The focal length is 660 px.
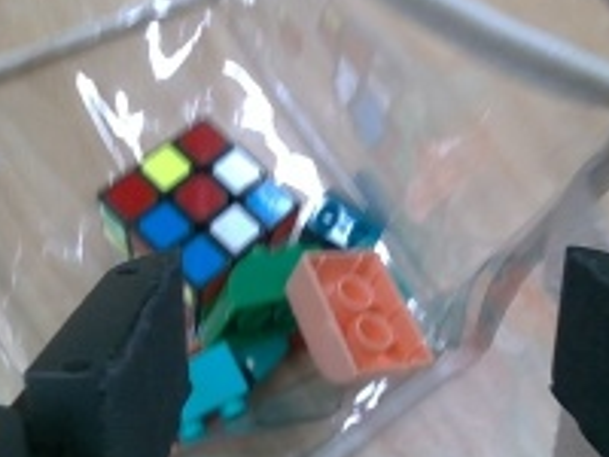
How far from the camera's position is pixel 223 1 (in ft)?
1.209

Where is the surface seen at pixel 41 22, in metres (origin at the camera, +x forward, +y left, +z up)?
(0.347, 0.136, 0.106)

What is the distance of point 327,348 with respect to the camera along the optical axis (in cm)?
21.4

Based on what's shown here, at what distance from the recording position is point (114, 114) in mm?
329

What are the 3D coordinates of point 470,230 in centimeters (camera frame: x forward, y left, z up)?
(33.2, -8.4, -0.1)

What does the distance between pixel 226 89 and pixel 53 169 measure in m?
0.095

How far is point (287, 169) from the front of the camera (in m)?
0.332

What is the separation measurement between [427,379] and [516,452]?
0.051 meters

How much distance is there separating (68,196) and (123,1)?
4.73 inches

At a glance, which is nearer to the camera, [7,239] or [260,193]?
[260,193]

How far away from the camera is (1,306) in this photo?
281 millimetres

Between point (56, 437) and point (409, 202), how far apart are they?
0.281 m

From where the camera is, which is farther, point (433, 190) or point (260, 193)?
point (433, 190)

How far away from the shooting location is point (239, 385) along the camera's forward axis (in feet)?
0.747

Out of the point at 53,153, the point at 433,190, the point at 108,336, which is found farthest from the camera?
the point at 433,190

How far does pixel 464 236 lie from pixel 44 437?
28.5 cm

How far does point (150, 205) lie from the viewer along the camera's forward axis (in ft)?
0.816

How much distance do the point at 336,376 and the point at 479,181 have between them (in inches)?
6.85

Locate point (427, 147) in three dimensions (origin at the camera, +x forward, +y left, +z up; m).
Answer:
(0.348, -0.065, 0.042)

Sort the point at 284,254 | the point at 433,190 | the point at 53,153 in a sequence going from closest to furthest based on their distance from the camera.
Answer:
the point at 284,254 < the point at 53,153 < the point at 433,190

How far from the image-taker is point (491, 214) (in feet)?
1.110

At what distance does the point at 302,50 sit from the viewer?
0.362 m
